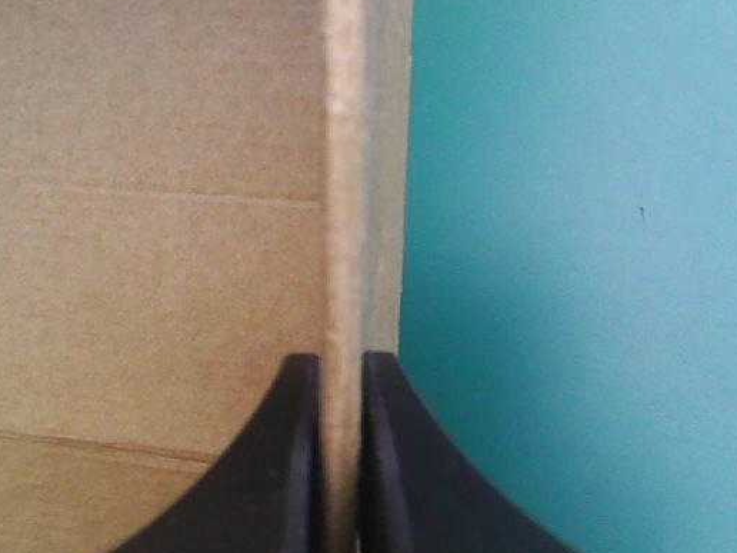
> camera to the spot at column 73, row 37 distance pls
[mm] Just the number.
169
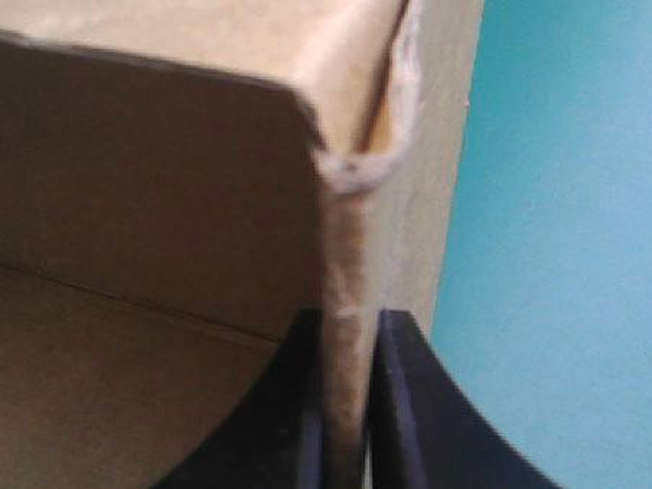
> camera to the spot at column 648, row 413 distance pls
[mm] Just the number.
248
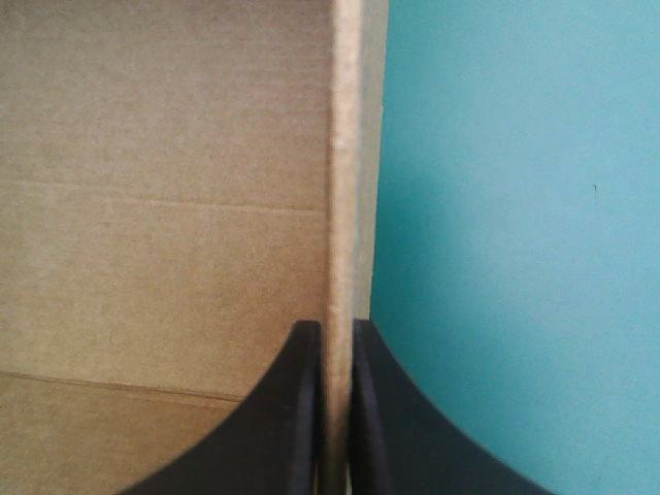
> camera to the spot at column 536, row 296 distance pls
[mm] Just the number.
273
